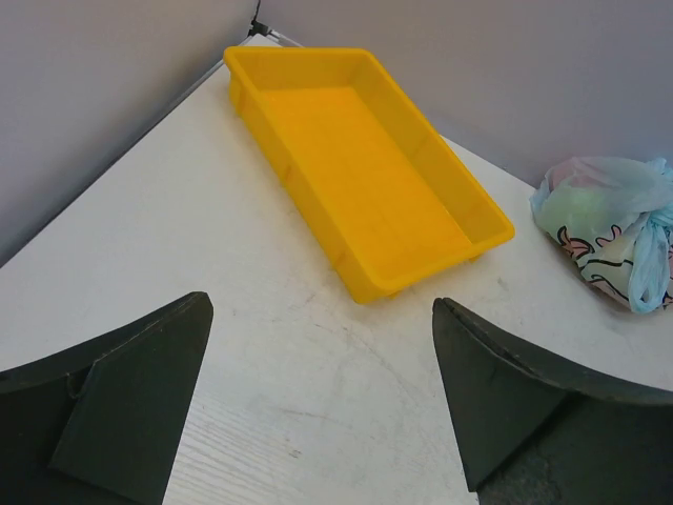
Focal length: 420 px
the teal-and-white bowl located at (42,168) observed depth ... teal-and-white bowl not visible
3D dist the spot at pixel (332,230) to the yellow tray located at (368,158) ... 20.5cm
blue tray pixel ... not in the image
